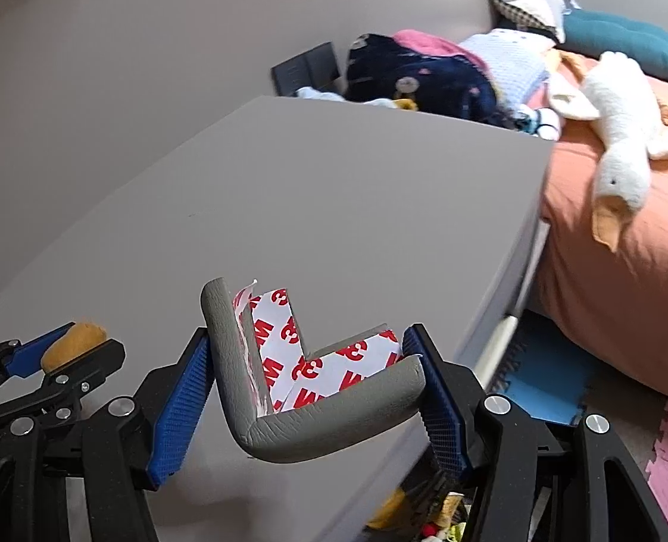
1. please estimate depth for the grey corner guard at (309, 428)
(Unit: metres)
0.087 metres
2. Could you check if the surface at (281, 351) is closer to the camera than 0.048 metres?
no
